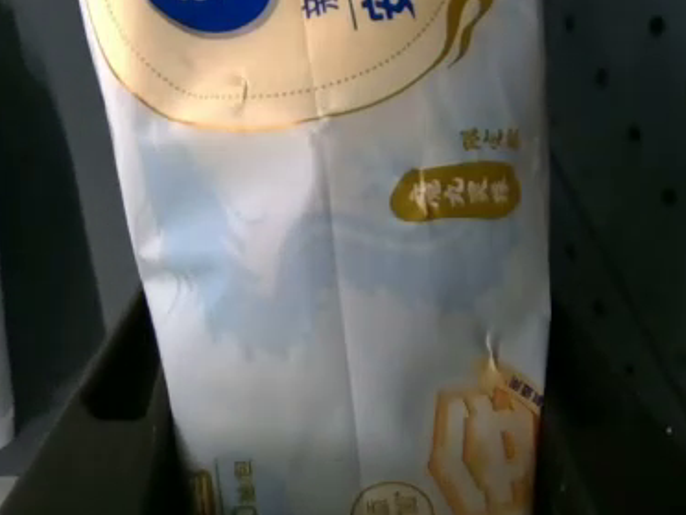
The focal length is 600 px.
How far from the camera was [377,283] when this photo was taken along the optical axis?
0.261 feet

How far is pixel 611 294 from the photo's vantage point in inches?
9.99

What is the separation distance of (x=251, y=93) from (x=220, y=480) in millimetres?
52

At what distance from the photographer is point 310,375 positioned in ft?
0.27

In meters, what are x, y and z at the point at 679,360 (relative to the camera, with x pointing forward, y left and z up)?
(0.234, -0.120, -0.037)

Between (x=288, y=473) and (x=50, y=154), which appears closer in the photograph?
(x=288, y=473)

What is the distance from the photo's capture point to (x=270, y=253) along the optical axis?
3.19 inches

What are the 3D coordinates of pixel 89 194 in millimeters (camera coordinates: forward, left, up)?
(238, 103, 25)

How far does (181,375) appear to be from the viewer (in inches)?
3.22

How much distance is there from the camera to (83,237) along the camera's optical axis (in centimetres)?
23.0

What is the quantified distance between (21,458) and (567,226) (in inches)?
8.89

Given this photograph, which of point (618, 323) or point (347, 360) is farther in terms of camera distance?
point (618, 323)

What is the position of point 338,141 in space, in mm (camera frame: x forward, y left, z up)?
(76, 1, 14)

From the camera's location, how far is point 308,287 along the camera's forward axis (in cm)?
8.1

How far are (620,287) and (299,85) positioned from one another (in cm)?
21.1

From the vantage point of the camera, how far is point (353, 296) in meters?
0.08

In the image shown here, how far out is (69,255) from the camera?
0.739ft

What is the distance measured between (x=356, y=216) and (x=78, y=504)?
0.05m

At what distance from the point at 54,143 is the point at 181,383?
0.659ft

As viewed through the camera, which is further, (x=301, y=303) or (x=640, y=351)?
(x=640, y=351)
